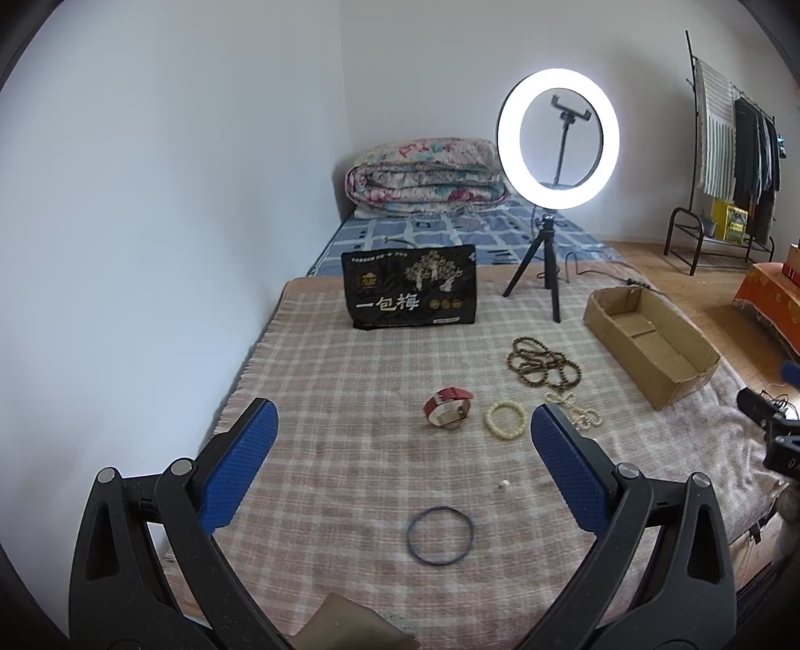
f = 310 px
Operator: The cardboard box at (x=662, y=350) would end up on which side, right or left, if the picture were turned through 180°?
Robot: left
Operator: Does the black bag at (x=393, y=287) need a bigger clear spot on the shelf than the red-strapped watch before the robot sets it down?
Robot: yes
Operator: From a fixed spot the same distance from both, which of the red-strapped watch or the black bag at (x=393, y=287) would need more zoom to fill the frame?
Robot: the red-strapped watch
